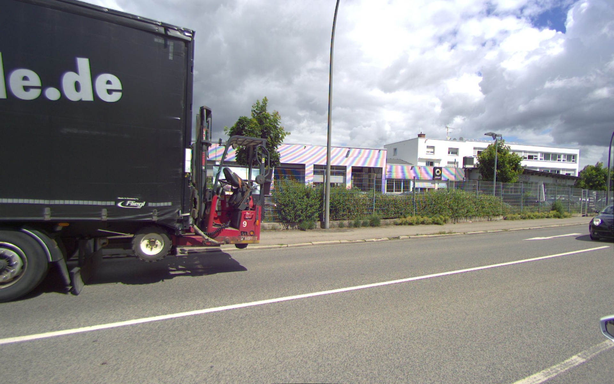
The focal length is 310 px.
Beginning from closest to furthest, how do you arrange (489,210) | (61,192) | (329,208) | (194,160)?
(61,192) → (194,160) → (329,208) → (489,210)

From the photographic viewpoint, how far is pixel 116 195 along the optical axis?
15.1ft

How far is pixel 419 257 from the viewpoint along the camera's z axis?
7.42 meters

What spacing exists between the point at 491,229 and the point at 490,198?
17.2 feet

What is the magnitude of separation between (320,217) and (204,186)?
725cm

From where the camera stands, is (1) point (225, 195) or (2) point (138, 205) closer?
(2) point (138, 205)

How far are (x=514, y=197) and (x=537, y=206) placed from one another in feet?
12.1

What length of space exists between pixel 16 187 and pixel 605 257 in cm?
1178

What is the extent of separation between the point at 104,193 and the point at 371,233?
27.5 ft

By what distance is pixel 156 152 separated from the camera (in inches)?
190

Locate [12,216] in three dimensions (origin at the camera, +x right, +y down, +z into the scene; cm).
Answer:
(-383, 28, 407)

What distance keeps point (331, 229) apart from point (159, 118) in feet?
25.6

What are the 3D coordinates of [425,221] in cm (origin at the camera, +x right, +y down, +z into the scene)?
(548, 124, 1487)

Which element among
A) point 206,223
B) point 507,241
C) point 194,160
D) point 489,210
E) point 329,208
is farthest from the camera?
point 489,210

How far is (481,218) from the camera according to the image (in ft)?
57.4

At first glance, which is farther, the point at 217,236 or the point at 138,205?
the point at 217,236

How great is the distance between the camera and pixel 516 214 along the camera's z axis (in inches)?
768

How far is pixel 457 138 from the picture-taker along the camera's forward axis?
57812mm

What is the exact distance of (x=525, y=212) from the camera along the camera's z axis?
20065 millimetres

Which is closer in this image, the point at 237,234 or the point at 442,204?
the point at 237,234

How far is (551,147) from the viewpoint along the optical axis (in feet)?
210

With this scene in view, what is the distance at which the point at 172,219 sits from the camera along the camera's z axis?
16.2 ft

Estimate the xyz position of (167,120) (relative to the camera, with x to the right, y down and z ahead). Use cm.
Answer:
(-218, -109, 485)
